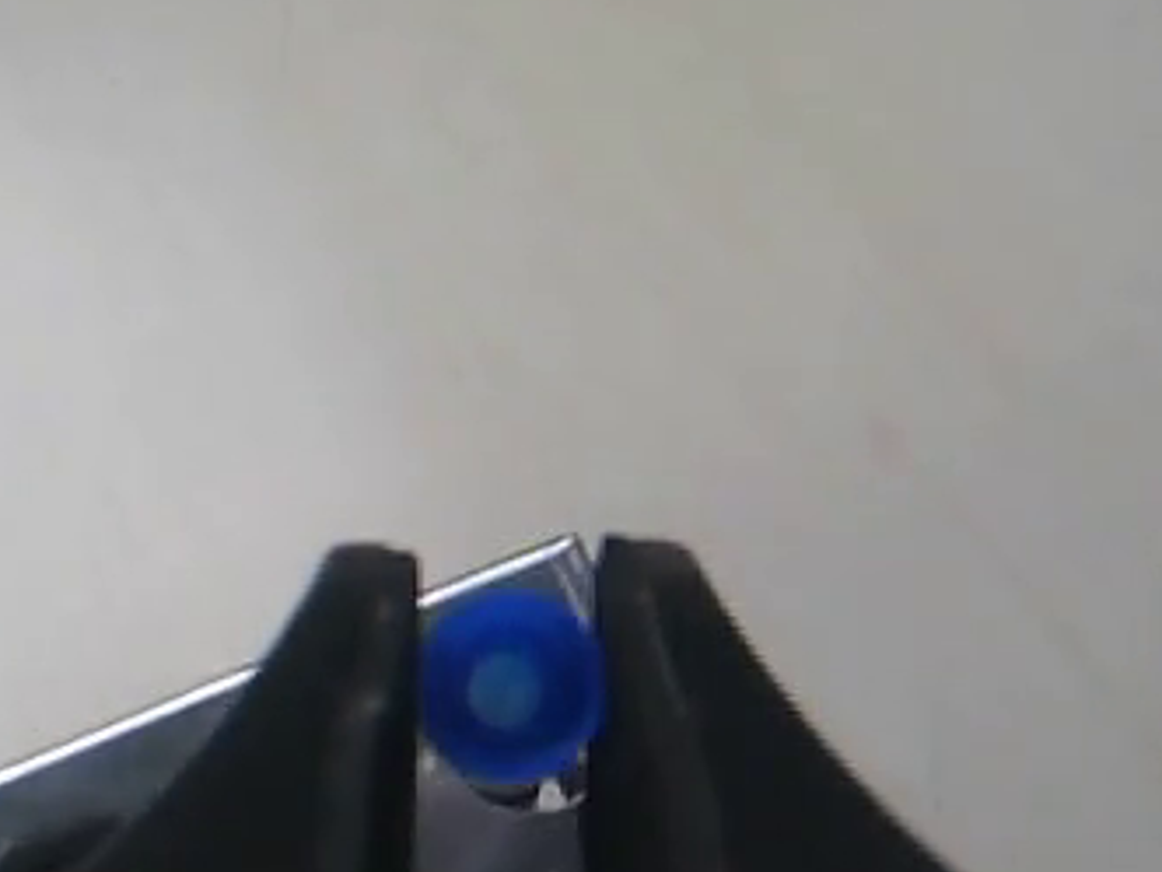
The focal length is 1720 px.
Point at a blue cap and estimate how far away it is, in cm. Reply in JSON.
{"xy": [509, 663], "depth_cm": 11.4}
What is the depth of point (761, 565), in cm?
31.3
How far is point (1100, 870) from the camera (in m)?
0.284
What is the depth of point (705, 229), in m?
0.364
